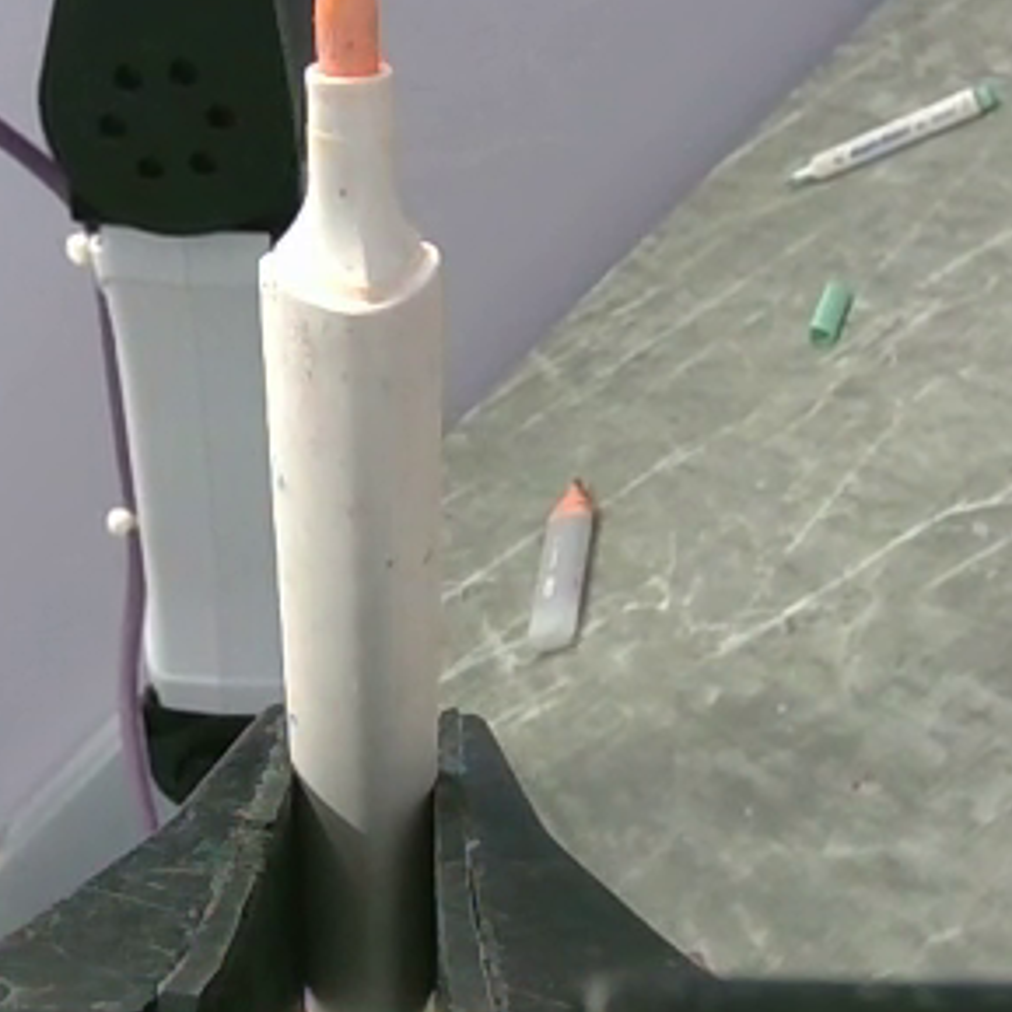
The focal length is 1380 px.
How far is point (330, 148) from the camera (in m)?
0.088
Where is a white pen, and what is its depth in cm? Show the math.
Position in the image: (355, 513)
Opposite edges: (274, 532), (439, 532)
Size in pixels = 439 - 274 = 165 px
Real size ≈ 1.2 cm
Depth = focal length · real size / size in pixels = 1380 · 1.2 / 165 = 10.0 cm
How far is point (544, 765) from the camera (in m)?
0.589
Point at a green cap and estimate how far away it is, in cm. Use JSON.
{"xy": [835, 309], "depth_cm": 64.7}
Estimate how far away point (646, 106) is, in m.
0.820
